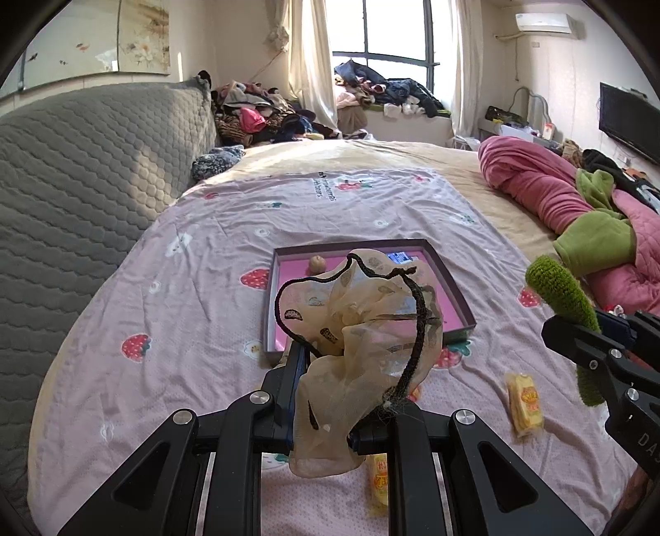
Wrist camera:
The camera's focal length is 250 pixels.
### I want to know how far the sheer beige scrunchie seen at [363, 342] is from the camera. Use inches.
It's 2.8 inches away.

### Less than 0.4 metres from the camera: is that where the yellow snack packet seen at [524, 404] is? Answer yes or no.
yes

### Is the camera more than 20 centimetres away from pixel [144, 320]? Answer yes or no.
yes

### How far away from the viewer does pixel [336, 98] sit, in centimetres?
206.9 centimetres, roughly.

